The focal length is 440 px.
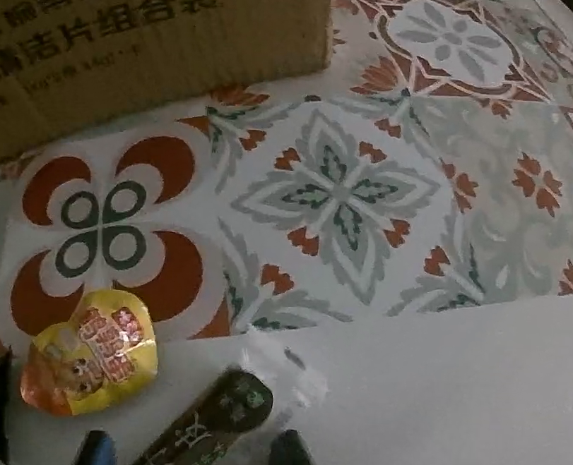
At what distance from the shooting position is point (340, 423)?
0.121 metres

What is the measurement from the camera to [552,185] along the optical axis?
0.167 metres

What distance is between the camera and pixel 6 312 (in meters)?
0.137

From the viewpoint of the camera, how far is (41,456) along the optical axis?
0.363 feet

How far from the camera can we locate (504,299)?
14.1 centimetres

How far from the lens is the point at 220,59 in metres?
0.168

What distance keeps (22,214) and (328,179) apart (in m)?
0.126

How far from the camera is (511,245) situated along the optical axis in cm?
15.2

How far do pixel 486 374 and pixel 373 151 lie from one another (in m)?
0.092

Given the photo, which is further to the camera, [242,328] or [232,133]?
[232,133]

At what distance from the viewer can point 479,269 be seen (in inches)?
5.77

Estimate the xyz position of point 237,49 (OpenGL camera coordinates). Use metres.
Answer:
(-0.016, 0.075, -0.166)

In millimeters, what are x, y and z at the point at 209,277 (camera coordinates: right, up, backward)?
(-26, -15, -144)

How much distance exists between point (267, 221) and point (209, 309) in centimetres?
3.8

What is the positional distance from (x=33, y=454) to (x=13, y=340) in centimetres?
4.4

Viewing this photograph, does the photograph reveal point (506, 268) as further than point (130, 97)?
No

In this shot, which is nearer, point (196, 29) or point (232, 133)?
point (196, 29)

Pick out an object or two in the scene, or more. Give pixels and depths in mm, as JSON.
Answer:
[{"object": "patterned tile-print mat", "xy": [361, 192], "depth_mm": 161}]
